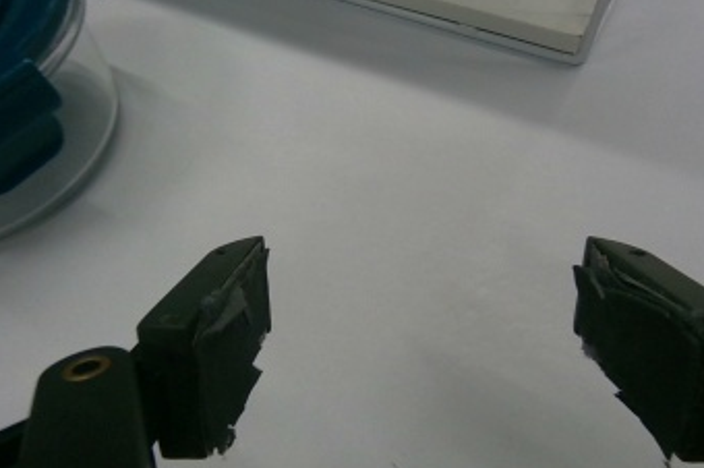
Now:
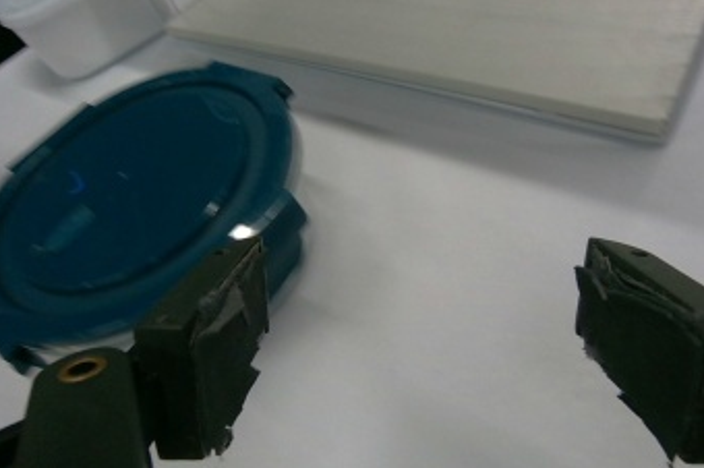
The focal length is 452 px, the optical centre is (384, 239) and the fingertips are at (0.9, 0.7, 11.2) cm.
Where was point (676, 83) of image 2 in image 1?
[594, 0]
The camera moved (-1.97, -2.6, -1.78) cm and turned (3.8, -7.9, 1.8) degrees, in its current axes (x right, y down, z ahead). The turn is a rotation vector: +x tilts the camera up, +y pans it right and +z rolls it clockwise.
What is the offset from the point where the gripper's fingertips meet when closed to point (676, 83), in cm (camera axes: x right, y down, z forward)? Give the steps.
Match in image 1: (594, 0)
Lens distortion: small
Without the rotation = (594, 0) rotated by (-3.8, 7.9, -1.8) degrees = (659, 13)
Disparity in y = 13 − 83 = -70 px
Pixels from centre = 13 − 239 = -226 px
Depth = (focal length × move down − pixels from centre × move ahead) ÷ disparity = (452 × (-2.6) − (-226) × (-1.78)) ÷ (-70) = (-1175.2 − 402.28) ÷ (-70) = -1577.48 ÷ (-70) = 22.5 cm
Right of the camera ≈ 14.7 cm
Down from the camera ≈ -7.9 cm
Offset = (right, down, depth) − fingertips = (14.7, -7.9, 22.5) − (0.9, 0.7, 11.2) = (13.8, -8.6, 11.3) cm
Between the fingers? no
